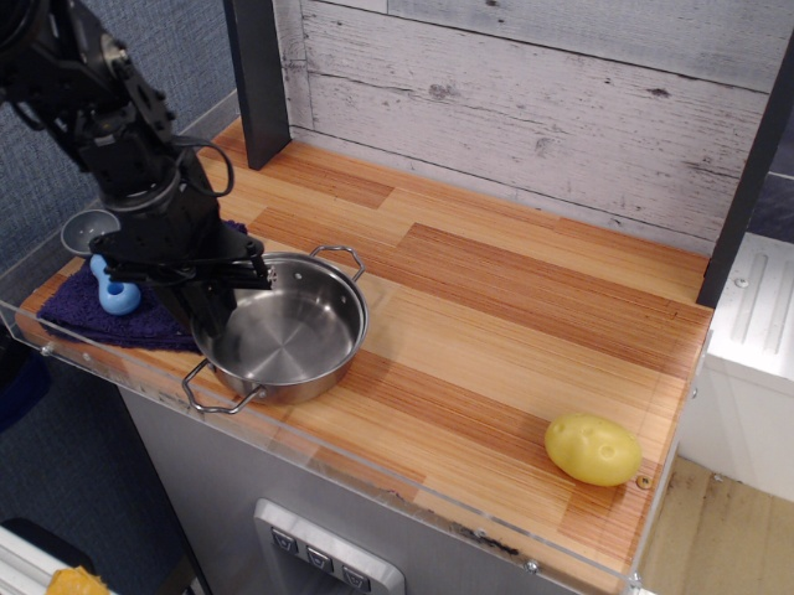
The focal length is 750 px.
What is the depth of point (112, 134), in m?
0.342
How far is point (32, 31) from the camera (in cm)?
24.6
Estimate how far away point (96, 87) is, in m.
0.306
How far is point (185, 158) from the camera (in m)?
0.387
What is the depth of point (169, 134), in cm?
36.8
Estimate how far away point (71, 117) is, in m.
0.359
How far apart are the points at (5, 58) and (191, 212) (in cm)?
15.3
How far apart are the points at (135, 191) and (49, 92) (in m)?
0.072
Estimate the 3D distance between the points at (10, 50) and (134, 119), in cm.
10.2
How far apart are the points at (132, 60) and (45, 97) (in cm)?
4.7
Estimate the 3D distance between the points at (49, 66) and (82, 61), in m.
0.013
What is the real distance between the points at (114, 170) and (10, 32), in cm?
11.3
